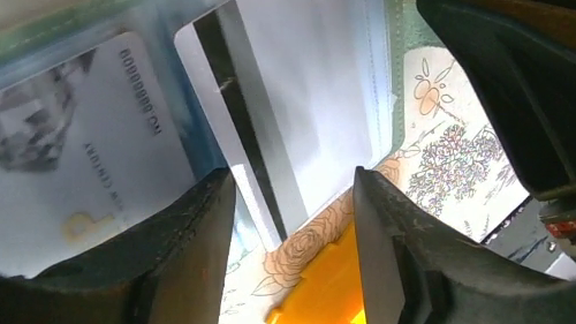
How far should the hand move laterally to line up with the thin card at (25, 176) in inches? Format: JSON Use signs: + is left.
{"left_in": 2.4}
